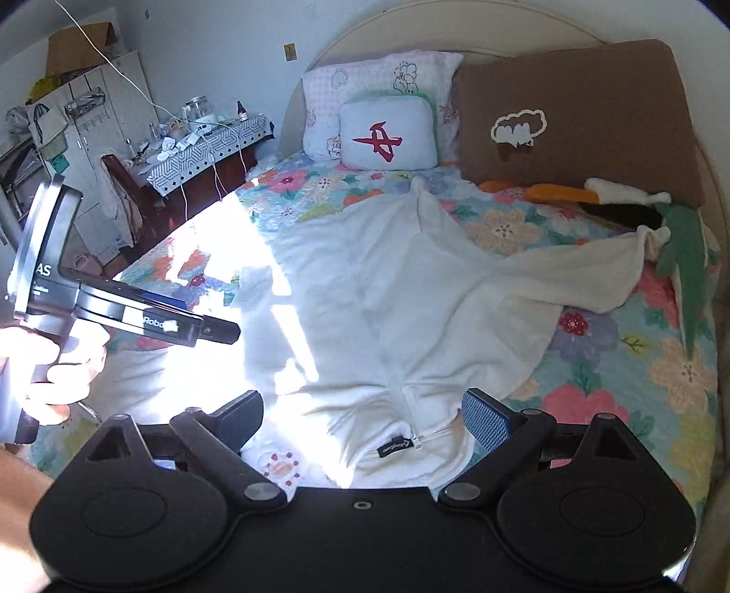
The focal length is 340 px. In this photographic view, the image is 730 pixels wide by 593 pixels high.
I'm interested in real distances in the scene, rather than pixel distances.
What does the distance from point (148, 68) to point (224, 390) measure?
2983 mm

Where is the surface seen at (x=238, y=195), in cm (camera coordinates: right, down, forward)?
(-42.2, -40.5, 106.7)

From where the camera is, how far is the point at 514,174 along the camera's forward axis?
72.4 cm

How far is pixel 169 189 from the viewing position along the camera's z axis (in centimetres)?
132.0

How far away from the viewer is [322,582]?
37mm

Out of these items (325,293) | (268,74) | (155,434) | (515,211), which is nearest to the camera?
(155,434)

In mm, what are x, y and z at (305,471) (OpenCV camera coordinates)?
(-66, 186, 367)

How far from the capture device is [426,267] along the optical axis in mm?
586

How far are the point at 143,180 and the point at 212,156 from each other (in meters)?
0.37

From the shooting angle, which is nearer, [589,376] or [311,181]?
[589,376]

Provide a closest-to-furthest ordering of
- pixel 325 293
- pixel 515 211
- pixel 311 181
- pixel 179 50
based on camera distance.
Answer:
pixel 325 293 → pixel 515 211 → pixel 311 181 → pixel 179 50

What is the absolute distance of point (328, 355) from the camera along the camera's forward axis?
48.5 centimetres

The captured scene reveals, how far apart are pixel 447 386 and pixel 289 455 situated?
213 mm

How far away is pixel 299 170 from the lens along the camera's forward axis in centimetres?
111.6

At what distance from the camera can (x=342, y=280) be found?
2.001ft

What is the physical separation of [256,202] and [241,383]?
2.291ft

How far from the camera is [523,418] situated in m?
0.09

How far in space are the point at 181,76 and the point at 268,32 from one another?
1034 millimetres

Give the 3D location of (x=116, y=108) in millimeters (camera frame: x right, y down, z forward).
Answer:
(-2029, -1701, 1879)

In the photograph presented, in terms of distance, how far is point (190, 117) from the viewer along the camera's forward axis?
1442 mm

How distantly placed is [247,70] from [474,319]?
172.5 cm

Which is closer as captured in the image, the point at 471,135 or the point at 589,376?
the point at 589,376

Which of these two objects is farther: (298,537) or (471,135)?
(471,135)
